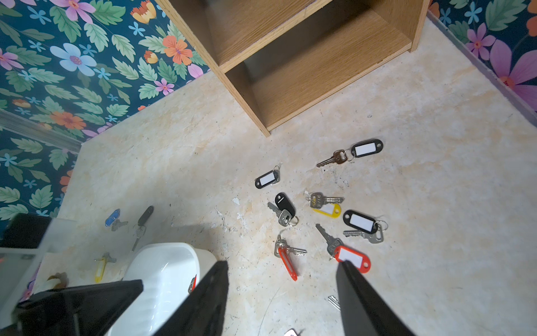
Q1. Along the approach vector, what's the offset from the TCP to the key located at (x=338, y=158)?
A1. 232 mm

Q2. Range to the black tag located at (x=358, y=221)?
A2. 275 mm

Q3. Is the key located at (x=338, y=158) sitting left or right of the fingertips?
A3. Right

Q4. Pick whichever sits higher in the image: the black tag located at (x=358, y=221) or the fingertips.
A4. The black tag located at (x=358, y=221)

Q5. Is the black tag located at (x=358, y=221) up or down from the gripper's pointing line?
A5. Down

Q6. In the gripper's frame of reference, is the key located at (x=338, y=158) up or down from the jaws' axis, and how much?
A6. 48 mm down

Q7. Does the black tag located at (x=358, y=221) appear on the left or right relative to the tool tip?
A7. Right

